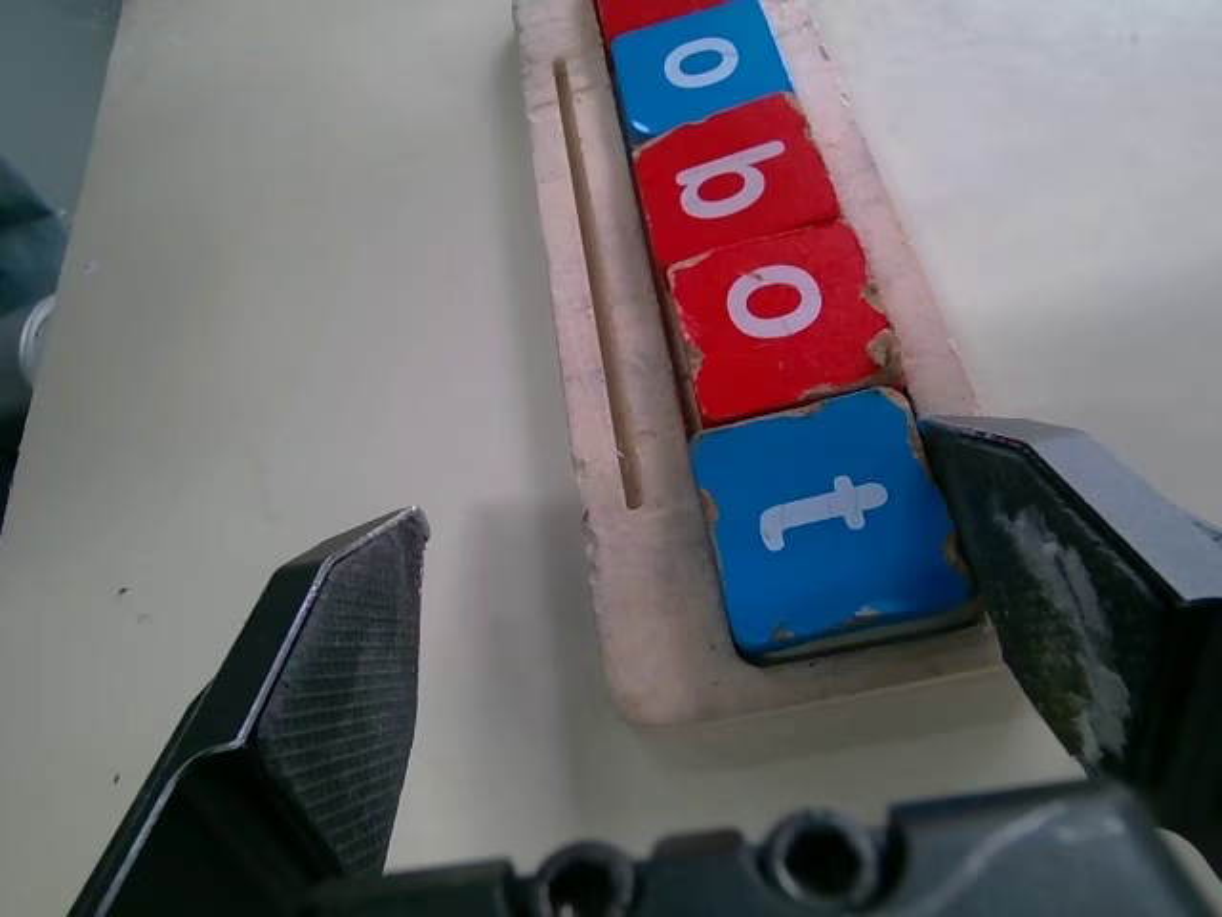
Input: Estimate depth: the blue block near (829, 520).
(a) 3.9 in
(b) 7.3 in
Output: a
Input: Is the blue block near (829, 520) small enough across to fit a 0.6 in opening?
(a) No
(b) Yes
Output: a
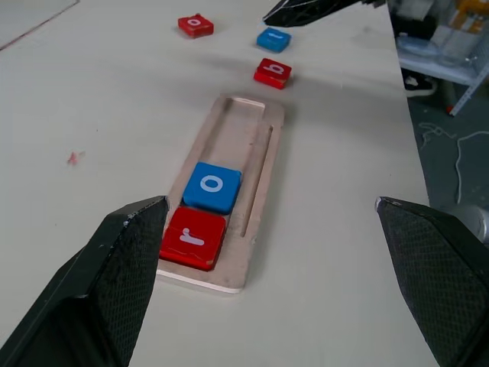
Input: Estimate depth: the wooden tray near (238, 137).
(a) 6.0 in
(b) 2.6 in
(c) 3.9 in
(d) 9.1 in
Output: d
